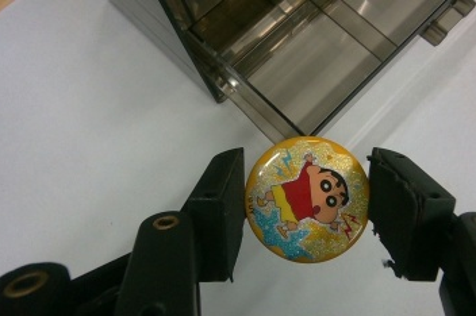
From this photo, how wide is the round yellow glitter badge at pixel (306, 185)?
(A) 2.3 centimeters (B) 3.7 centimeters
(B)
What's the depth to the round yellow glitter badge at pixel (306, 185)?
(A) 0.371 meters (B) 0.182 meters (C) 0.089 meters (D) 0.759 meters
(C)
